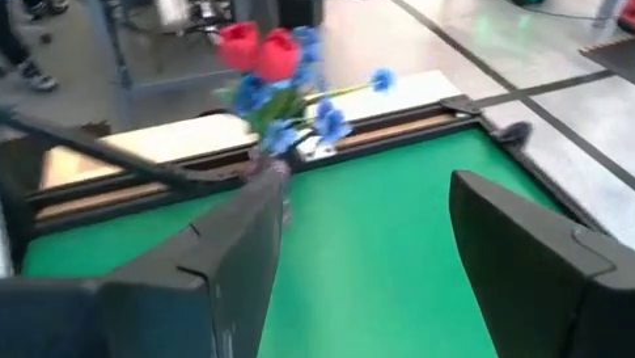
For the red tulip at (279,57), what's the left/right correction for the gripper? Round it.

Left: 4 cm

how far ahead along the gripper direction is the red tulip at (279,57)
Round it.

21 cm

